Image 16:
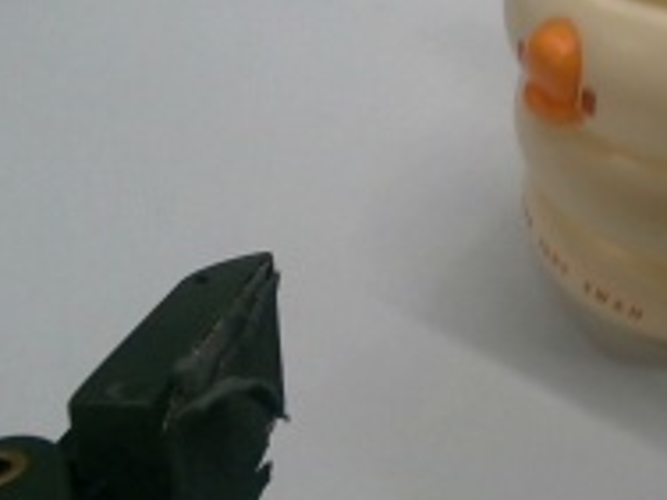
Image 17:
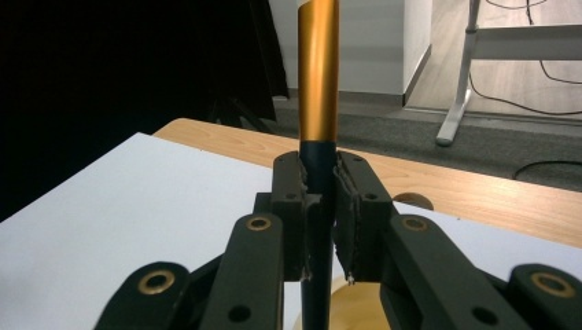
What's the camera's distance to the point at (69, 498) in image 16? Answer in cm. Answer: 6.7 centimeters.
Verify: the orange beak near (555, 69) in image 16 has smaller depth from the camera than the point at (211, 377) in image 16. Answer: No.
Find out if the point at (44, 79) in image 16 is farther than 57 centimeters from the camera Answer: No.
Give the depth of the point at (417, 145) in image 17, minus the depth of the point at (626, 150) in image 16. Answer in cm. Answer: 124.7 centimeters.
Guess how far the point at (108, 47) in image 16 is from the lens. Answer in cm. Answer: 38.0 centimeters.
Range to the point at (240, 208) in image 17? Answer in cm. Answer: 38.7 centimeters.
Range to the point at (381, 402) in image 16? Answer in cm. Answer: 21.5 centimeters.
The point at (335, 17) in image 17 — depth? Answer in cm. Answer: 9.0 centimeters.
